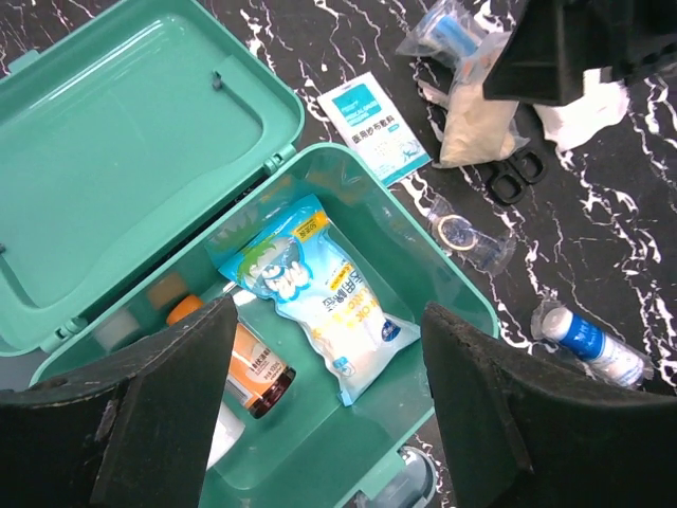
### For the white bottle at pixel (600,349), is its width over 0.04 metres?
no

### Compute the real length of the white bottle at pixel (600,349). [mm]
93 millimetres

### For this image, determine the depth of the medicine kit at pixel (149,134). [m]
0.266 metres

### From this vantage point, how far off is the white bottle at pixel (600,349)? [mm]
339 millimetres

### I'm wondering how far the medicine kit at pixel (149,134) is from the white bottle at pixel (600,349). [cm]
38.1 centimetres

